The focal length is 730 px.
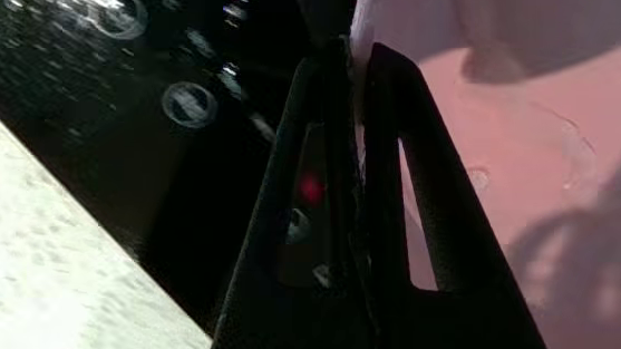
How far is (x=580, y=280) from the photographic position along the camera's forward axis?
199 mm

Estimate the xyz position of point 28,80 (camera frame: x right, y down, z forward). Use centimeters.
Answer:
(-7.2, -2.4, 18.1)

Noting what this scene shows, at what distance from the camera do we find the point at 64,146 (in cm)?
19.4

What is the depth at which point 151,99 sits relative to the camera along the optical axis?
187mm

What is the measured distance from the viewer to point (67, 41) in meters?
0.175

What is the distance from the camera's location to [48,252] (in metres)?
0.219

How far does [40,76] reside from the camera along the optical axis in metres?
0.180

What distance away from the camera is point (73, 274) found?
226mm

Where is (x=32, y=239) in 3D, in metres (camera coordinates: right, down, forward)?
(-0.083, 0.019, 0.216)

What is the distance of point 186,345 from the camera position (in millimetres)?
248

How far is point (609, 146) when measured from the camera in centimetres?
19.0

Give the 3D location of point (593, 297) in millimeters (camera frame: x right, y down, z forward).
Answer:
(75, 32, 199)

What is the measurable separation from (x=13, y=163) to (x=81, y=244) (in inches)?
1.34
